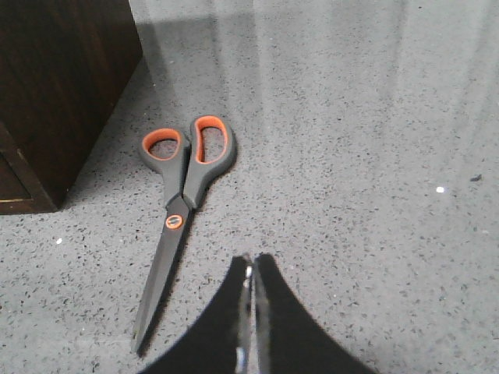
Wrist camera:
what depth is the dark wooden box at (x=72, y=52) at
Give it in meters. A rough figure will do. 0.29 meters.
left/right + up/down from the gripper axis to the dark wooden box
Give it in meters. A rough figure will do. 0.14 meters left, 0.06 meters up.
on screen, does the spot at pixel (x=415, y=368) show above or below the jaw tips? Below.
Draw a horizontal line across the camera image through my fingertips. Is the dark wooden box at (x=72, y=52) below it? No.
